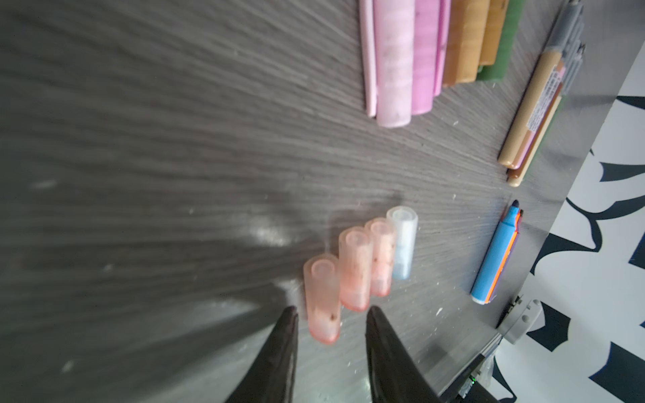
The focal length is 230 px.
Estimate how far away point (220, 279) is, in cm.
7.6
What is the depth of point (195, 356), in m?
0.080
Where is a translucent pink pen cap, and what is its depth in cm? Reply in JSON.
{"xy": [321, 266], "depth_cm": 9.6}
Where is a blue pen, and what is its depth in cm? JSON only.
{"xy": [505, 235], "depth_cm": 25.0}
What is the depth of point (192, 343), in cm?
7.8
